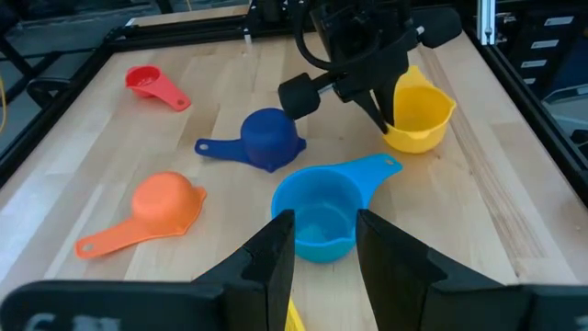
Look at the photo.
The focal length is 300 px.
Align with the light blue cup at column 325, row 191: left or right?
Should be right.

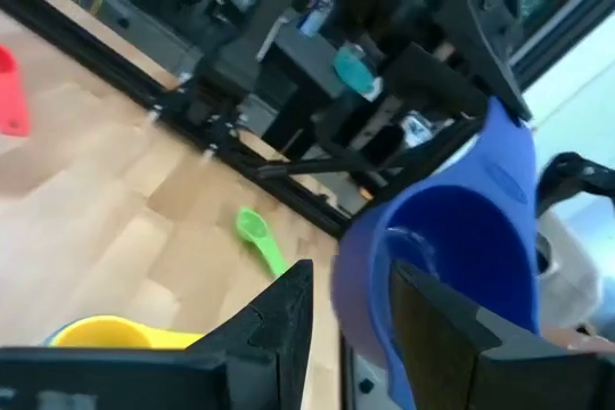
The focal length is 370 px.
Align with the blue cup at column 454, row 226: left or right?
Should be right.

